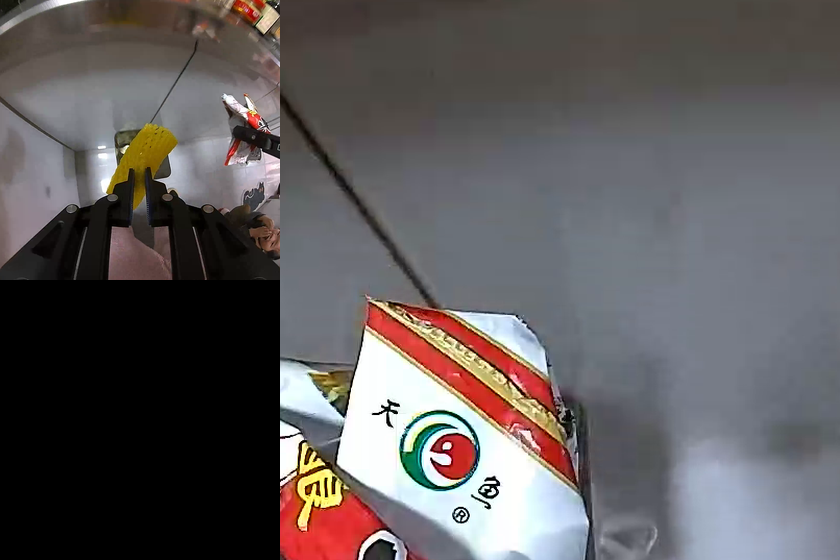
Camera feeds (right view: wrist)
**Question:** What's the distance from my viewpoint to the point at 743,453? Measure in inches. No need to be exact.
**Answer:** 27 inches.

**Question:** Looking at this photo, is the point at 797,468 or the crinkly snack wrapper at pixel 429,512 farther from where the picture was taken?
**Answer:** The point at 797,468.

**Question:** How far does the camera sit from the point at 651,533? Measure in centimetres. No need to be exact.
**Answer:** 67 centimetres.

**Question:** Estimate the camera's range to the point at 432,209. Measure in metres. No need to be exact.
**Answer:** 0.22 metres.

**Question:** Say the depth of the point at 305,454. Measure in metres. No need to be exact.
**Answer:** 0.08 metres.

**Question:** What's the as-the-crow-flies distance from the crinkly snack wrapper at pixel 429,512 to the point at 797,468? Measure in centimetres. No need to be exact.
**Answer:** 69 centimetres.

